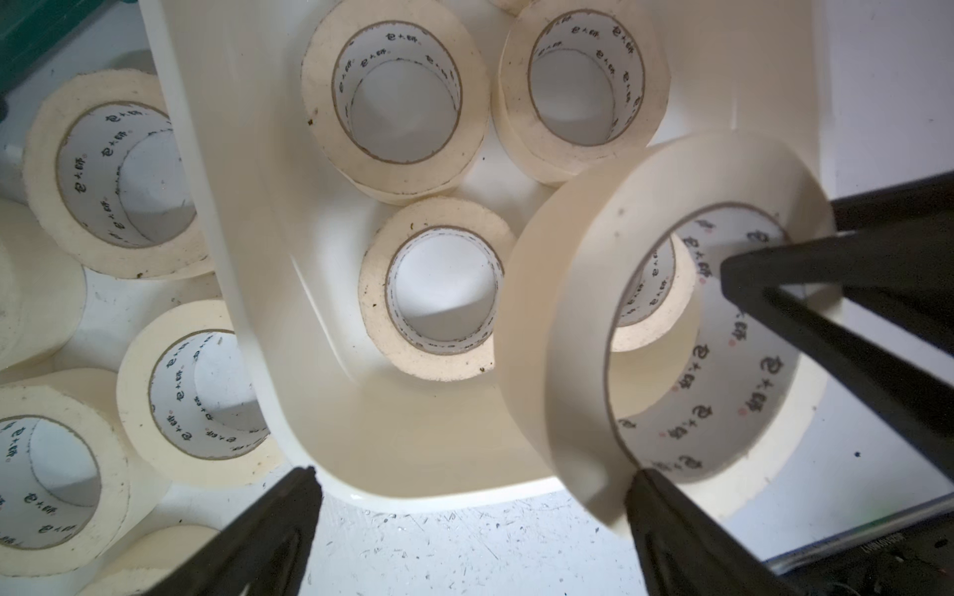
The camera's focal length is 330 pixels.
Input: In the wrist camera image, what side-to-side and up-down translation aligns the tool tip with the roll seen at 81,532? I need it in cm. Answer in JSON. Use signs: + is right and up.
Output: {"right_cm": -24.8, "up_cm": -13.0}
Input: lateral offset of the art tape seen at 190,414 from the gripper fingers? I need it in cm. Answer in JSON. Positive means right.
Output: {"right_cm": -19.9}
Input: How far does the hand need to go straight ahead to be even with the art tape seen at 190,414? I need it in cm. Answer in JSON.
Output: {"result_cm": 11.0}
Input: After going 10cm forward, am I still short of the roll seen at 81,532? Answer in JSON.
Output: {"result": false}
